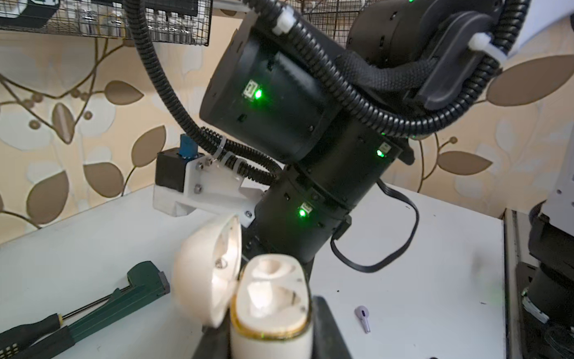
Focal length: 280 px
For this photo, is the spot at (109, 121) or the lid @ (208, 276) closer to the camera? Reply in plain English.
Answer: Closer: the lid @ (208, 276)
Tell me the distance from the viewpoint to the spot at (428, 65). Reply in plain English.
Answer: It's roughly 14 centimeters from the lens.
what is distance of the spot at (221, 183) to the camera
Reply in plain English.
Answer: 22 centimeters or so.
